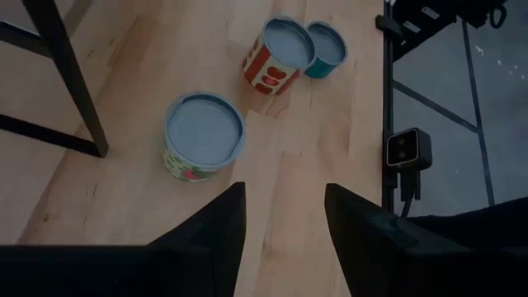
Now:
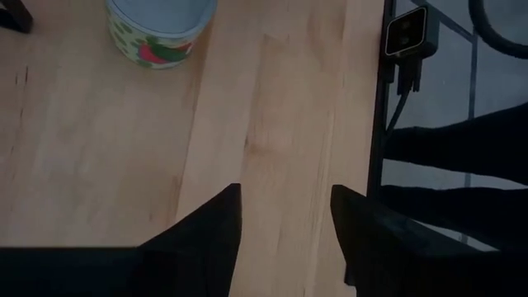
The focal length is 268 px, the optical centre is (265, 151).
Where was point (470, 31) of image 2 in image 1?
[474, 124]
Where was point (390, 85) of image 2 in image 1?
[394, 190]
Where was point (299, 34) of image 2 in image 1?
[310, 149]
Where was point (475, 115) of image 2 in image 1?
[496, 203]
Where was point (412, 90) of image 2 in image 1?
[414, 198]
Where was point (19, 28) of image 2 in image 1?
[98, 154]
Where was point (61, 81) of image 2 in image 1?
[119, 193]
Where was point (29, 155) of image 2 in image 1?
hidden
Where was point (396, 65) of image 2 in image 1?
[398, 173]
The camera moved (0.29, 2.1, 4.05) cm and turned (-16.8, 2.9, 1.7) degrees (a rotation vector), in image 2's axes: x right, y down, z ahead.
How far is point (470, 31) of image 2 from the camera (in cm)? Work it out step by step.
Match in image 1: (474, 124)
Lens distortion: small
Corrected for the turn = (474, 124) rotated by (16.8, -2.9, -1.7) degrees = (466, 36)
Parallax in y = 36 - 31 = 5 px, too small to triangulate
Estimated depth ~ 205.2 cm
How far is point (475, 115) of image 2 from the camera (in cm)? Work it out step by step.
Match in image 1: (496, 203)
Lens distortion: small
Corrected for the turn = (496, 203) rotated by (16.8, -2.9, -1.7) degrees = (472, 117)
Parallax in x = 472 - 475 = -3 px, too small to triangulate
Estimated depth ~ 203.9 cm
